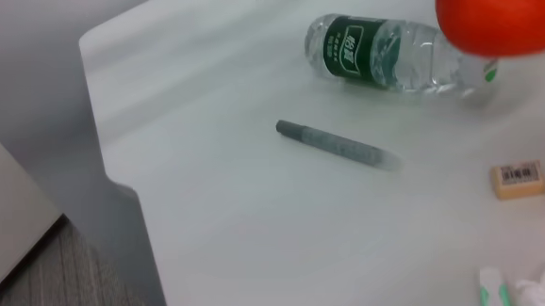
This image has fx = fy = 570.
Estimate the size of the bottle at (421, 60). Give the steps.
Real size ≈ 18.1 cm
Opposite edges: (305, 37), (495, 75)
Size in pixels = √((495 - 305)² + (75 - 37)²) = 194 px
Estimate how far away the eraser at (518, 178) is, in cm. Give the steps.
Real size ≈ 2.3 cm
Opposite edges: (516, 164), (521, 197)
Size in pixels = √((521 - 516)² + (197 - 164)²) = 33 px
Depth = focal length × real size / size in pixels = 570 × 2.3 / 33 = 39.7 cm
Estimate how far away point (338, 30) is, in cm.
52.0
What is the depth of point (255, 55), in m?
0.66
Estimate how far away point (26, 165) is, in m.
0.97
